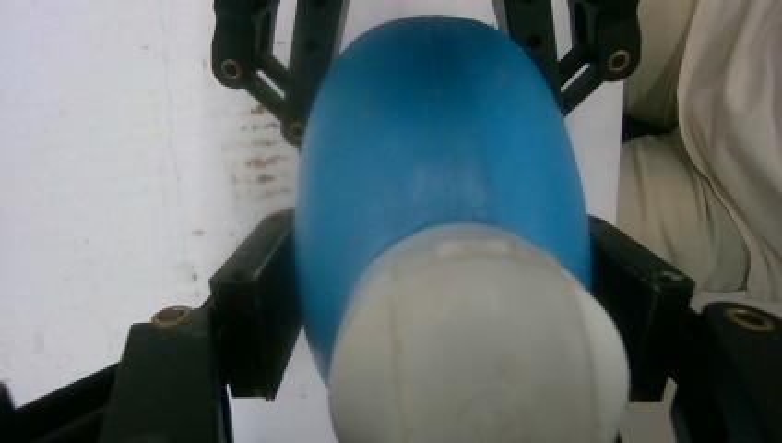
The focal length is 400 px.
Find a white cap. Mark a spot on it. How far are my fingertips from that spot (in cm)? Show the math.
Where the fingertips would meet: at (425, 248), depth ~ 11.4 cm
White cap: at (478, 351), depth ~ 5.3 cm
Ahead = object depth - fingertip depth = 5.3 - 11.4 = -6.1 cm
Right of the fingertips ~ 0.2 cm
Down from the fingertips ~ 1.0 cm
Distance = sqrt(ahead**2 + right**2 + down**2) = sqrt((-6.1)**2 + 0.2**2 + 1.0**2) = 6.2 cm
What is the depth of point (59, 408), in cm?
6.1
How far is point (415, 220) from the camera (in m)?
0.066
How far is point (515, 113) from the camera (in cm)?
7.2
